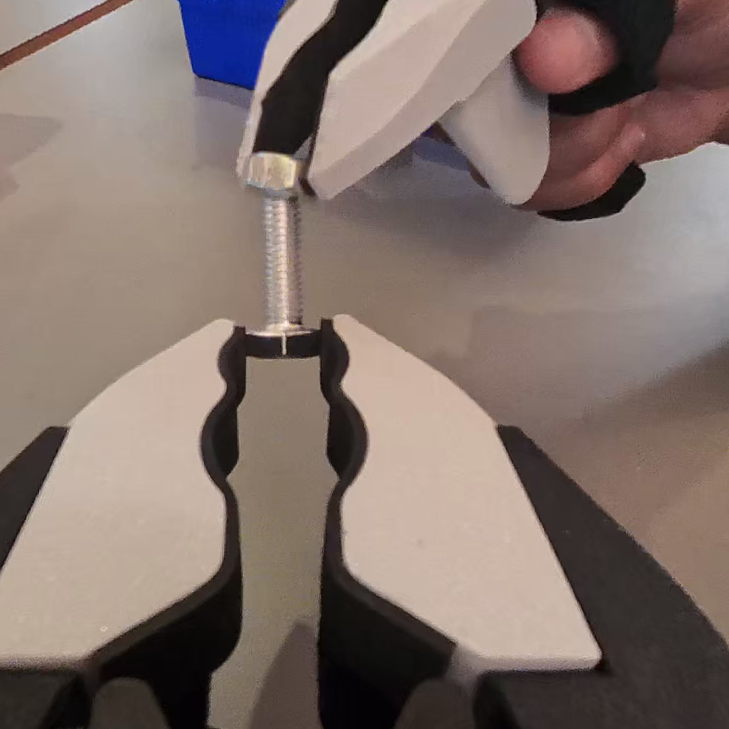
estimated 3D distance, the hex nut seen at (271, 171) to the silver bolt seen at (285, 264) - 1.9 centimetres
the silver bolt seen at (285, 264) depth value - 12.8 centimetres
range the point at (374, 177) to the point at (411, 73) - 25.7 centimetres
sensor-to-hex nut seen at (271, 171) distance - 12.5 centimetres
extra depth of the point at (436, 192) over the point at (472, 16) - 24.9 centimetres
